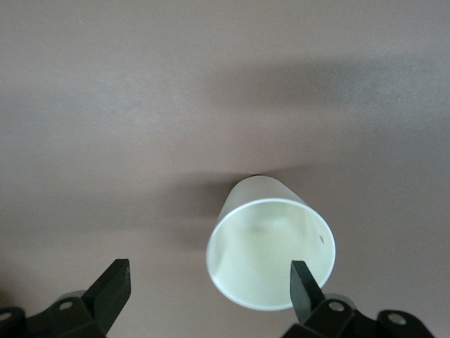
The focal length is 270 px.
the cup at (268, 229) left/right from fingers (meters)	right 0.047
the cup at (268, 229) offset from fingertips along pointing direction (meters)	0.079
